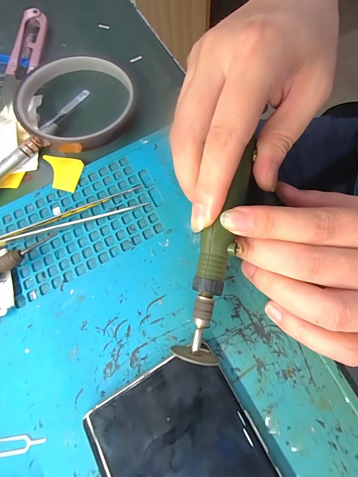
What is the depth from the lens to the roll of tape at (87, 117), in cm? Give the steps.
Edges: (13, 102), (136, 102)
True span across the line of sight ≈ 9.3 cm
Span in the image = 136 - 13 = 123 px
Focal length ≈ 250 px
Distance from the camera = focal length * true span / span in the image = 250 * 9.3 / 123 = 18.9 cm
